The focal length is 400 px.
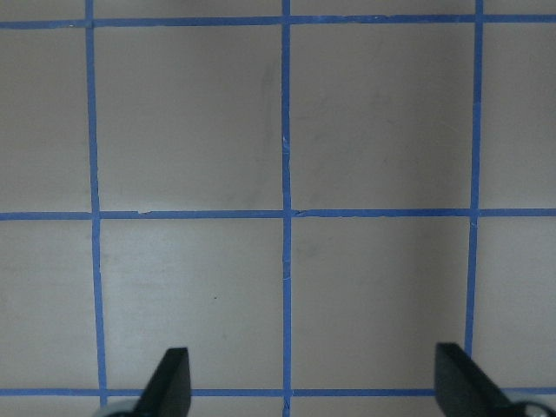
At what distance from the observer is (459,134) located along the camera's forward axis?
501 millimetres

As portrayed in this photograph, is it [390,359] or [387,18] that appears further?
[390,359]

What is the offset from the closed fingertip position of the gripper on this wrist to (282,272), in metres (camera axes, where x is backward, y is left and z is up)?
(-0.358, 0.008, -0.024)

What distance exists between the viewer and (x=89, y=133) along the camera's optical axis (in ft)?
1.66

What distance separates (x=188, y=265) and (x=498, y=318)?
0.40m

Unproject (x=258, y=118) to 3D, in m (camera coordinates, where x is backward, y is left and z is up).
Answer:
(-0.503, 0.027, 0.112)

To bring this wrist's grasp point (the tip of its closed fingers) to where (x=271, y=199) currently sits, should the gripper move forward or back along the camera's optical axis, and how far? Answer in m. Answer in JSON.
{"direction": "forward", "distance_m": 0.351}

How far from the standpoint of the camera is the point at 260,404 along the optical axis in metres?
0.53

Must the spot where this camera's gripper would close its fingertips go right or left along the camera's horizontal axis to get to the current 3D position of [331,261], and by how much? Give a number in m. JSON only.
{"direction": "right", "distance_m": 0.054}

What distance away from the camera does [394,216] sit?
51.1 cm

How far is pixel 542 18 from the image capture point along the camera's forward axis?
48.8 centimetres

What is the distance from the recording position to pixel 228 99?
19.75 inches

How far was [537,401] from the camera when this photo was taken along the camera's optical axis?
1.714 feet

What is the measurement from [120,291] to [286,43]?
1.241 feet

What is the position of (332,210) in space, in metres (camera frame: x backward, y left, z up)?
(-0.511, -0.066, -0.003)

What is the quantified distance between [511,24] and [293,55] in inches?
10.57

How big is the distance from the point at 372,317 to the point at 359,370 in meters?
0.07

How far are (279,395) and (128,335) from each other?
0.21m

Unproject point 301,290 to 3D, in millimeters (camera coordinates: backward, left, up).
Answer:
(-520, -27, -106)

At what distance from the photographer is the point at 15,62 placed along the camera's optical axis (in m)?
0.50

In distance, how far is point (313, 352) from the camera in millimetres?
526

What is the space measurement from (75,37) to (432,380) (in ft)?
2.06

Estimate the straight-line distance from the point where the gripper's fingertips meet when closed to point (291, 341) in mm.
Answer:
383
